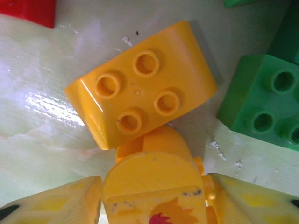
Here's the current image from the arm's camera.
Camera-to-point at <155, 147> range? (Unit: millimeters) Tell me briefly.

Depth: 67 mm.

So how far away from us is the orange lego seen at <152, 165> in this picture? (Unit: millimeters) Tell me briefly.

64 mm.

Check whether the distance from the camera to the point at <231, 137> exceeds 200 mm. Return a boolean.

False

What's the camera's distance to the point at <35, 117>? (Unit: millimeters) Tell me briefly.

Estimated at 92 mm.

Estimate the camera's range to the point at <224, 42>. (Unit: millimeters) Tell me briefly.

Close to 82 mm.

